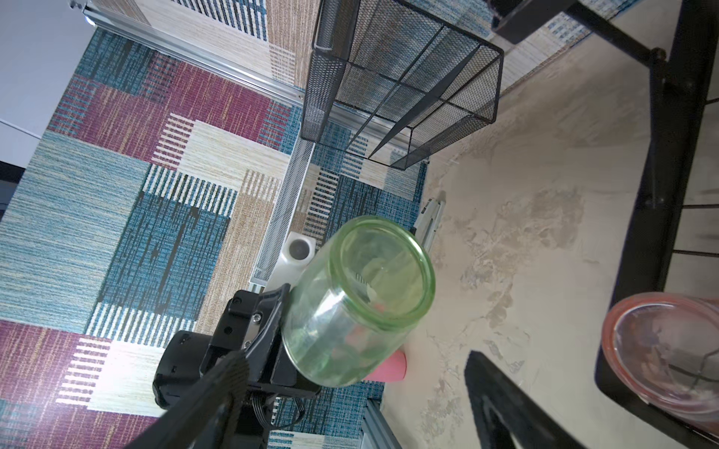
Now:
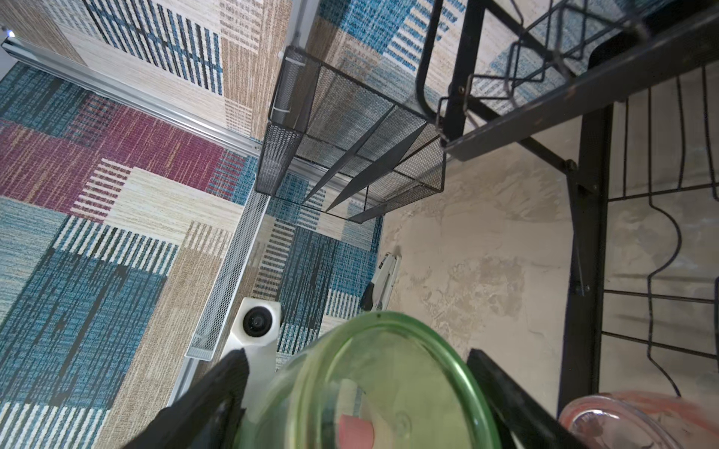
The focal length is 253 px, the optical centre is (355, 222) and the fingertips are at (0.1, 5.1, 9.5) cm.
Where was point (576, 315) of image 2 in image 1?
[641, 231]
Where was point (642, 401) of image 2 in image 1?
[716, 302]
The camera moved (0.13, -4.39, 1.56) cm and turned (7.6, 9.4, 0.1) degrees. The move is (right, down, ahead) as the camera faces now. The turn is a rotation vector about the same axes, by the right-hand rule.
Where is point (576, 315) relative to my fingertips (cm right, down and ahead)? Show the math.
Match in image 1: (641, 231)
Lens distortion: small, but non-square pixels can throw off triangulation
Estimated depth ≈ 23.6 cm
Right of the camera ≈ 20.7 cm
Down from the camera ≈ 8.1 cm
From the fingertips = (right, down, depth) - fingertips = (20.7, 8.1, 23.6) - (0.1, 5.1, 9.5) = (20.6, 3.0, 14.1) cm
Between the fingers? no
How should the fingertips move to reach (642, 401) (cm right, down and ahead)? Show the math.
Match in image 1: (716, 302)
Lens distortion: small, but non-square pixels can throw off triangulation
Estimated depth ≈ 16.7 cm
Right of the camera ≈ 19.0 cm
Down from the camera ≈ 11.1 cm
From the fingertips = (right, down, depth) - fingertips = (19.0, 11.1, 16.7) - (0.1, 5.1, 9.5) = (18.9, 6.0, 7.2) cm
Between the fingers? no
